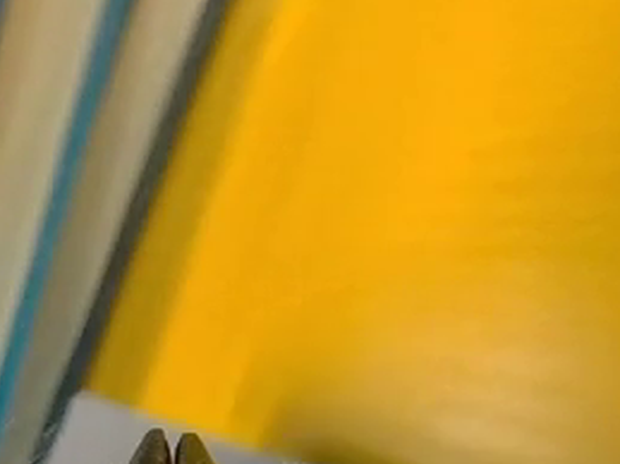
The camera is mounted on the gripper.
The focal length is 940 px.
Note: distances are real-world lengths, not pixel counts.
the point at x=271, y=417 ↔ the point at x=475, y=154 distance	5.5 cm
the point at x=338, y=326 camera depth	14.9 cm
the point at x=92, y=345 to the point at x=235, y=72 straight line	6.3 cm
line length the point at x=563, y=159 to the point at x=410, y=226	2.5 cm
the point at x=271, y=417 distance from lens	15.6 cm
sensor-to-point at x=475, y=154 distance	13.6 cm
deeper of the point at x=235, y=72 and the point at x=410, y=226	The point at x=235, y=72
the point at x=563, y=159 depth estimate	12.5 cm
